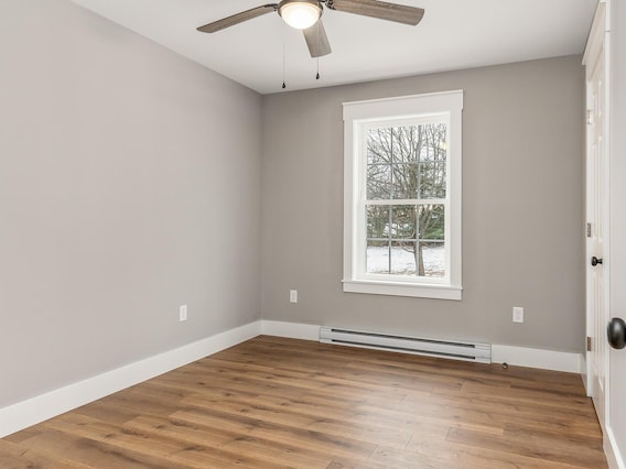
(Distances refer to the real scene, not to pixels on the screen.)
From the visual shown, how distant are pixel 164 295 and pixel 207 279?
505 mm

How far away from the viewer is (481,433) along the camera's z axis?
2.50 metres

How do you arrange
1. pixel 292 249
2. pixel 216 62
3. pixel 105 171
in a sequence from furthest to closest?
pixel 292 249
pixel 216 62
pixel 105 171

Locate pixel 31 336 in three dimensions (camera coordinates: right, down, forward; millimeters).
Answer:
(-1604, 581, 2675)

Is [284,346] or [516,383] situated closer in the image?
[516,383]

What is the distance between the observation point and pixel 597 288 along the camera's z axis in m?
2.84

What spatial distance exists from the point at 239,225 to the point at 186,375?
1.54 meters

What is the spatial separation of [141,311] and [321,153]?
220cm

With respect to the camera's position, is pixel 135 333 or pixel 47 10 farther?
pixel 135 333

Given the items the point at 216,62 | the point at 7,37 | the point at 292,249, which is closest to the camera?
the point at 7,37

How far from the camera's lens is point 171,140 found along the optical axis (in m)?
3.67

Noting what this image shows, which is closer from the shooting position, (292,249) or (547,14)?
(547,14)

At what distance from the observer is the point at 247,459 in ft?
7.35

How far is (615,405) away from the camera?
207cm

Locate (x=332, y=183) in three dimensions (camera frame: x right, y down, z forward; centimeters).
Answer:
(19, -50, 447)

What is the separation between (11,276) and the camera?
8.44 ft

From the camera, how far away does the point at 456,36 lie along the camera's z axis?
327cm

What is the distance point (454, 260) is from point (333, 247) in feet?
3.79

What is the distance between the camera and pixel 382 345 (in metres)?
4.14

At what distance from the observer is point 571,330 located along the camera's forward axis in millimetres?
3560

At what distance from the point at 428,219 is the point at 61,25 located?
310cm

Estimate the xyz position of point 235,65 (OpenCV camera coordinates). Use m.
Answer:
(-0.66, -1.44, 3.94)

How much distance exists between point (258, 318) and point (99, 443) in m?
2.41
